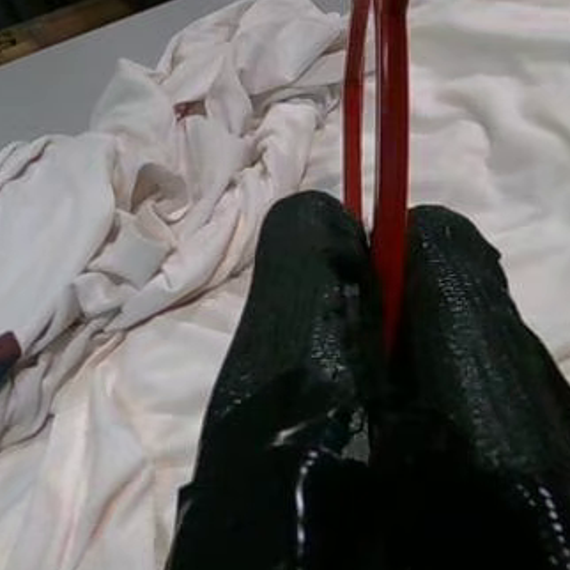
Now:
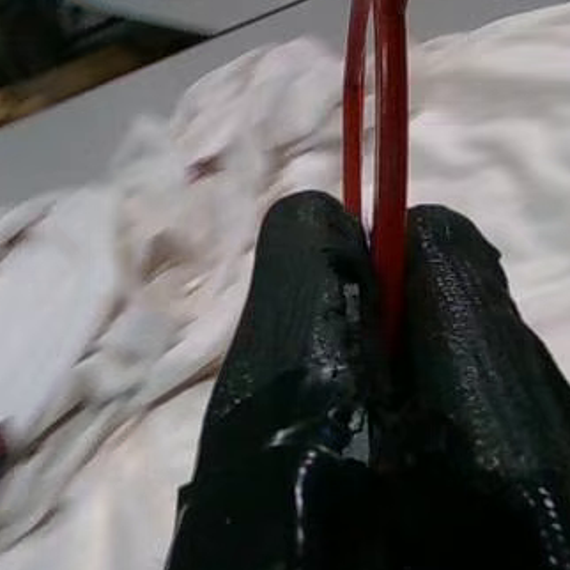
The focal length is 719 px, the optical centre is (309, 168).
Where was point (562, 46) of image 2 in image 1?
[540, 7]
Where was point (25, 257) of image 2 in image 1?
[13, 190]
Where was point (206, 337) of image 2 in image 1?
[189, 268]
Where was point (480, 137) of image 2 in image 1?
[454, 91]
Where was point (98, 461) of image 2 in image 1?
[79, 376]
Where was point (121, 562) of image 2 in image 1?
[98, 462]
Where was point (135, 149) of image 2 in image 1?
[123, 91]
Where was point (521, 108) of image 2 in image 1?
[496, 65]
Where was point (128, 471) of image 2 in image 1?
[107, 386]
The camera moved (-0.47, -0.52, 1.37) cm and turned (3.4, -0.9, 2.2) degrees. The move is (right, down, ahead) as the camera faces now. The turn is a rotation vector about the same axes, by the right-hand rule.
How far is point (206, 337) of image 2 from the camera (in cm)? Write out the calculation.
Same point in image 1: (189, 268)
Lens distortion: small
Without the rotation = (189, 268) rotated by (-3.4, 0.9, -2.2) degrees = (204, 316)
Disparity in y = 316 - 337 = -21 px
Pixels from centre = 316 - 168 = 148 px
Depth = (focal length * move down - pixels from centre * move ahead) / disparity = (719 * (-0.52) - 148 * 1.37) / (-21) = (-373.88 - 202.76) / (-21) = -576.64 / (-21) = 27.5 cm
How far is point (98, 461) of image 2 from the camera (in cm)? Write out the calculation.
Same point in image 1: (79, 376)
Lens distortion: small
Without the rotation = (79, 376) rotated by (-3.4, 0.9, -2.2) degrees = (96, 431)
Disparity in y = 431 - 461 = -30 px
Pixels from centre = 431 - 168 = 263 px
Depth = (focal length * move down - pixels from centre * move ahead) / disparity = (719 * (-0.52) - 263 * 1.37) / (-30) = (-373.88 - 360.31) / (-30) = -734.19 / (-30) = 24.5 cm
